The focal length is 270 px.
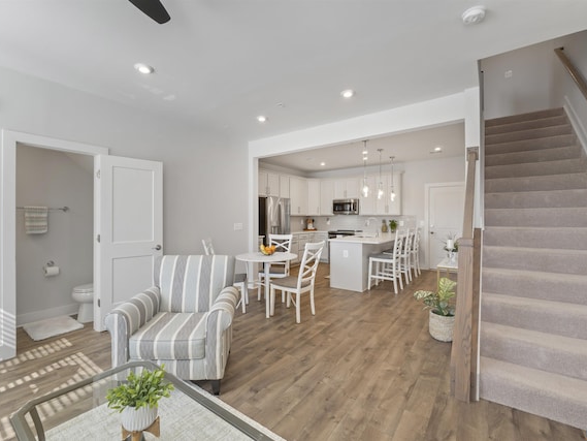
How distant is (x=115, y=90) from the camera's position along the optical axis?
2953mm

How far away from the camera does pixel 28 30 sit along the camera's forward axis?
6.52 ft

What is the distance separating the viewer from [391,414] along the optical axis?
1.78 m

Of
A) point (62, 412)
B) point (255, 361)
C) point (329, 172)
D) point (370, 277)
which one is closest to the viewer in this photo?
point (62, 412)

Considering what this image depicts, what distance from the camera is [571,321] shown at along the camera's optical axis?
212cm

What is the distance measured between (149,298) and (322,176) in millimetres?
6730

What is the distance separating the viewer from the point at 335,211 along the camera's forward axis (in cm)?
764

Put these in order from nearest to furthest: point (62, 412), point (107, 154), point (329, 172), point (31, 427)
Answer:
1. point (31, 427)
2. point (62, 412)
3. point (107, 154)
4. point (329, 172)

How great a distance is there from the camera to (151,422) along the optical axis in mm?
1033

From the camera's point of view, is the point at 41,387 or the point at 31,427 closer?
the point at 31,427

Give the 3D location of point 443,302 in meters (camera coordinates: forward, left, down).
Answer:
(2.95, -1.56, 0.85)

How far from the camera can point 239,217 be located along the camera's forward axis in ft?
16.0

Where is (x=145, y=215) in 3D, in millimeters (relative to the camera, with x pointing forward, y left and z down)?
(3391, 1878, -67)

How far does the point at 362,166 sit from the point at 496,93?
313cm

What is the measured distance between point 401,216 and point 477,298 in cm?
508

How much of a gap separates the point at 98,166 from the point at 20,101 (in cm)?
84

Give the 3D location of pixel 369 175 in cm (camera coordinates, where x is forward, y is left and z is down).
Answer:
(722, -197, -118)

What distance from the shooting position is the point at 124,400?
3.24ft

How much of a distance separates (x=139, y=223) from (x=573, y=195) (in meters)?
4.84

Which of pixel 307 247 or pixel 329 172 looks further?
pixel 329 172

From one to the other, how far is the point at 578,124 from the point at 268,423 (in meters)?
4.70

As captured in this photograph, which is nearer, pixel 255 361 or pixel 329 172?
pixel 255 361

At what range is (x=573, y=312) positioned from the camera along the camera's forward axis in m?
2.11
